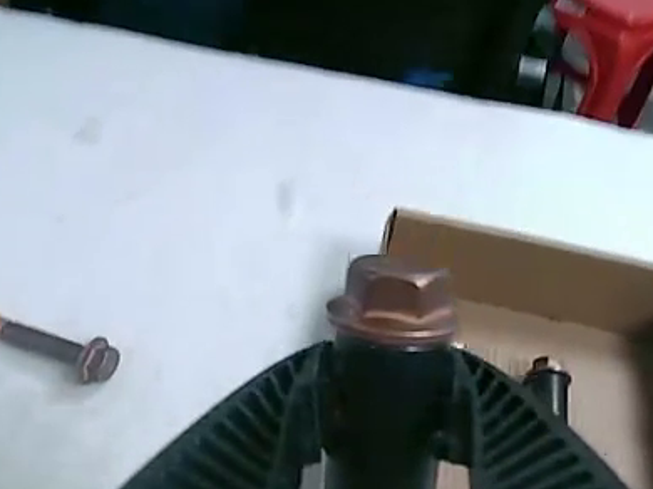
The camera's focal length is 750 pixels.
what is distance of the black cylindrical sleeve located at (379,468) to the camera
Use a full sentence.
In this image, the depth of the black cylindrical sleeve located at (379,468) is roughly 124mm.

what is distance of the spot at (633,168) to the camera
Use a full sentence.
In this image, the depth of the spot at (633,168) is roughly 449mm.

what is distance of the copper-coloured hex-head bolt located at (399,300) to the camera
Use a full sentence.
In this image, the depth of the copper-coloured hex-head bolt located at (399,300) is roughly 119mm.

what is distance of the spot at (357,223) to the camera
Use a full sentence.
In this image, the depth of the spot at (357,223) is roughly 389mm.

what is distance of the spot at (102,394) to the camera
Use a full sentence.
In this image, the depth of the spot at (102,394) is roughly 312mm.

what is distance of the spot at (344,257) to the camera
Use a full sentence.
In this image, the depth of the spot at (344,257) is roughly 373mm.

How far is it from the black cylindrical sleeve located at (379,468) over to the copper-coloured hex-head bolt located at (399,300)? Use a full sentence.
The black cylindrical sleeve located at (379,468) and the copper-coloured hex-head bolt located at (399,300) sit about 28mm from each other.

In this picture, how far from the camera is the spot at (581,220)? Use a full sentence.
The estimated depth of the spot at (581,220) from the camera is 412mm.

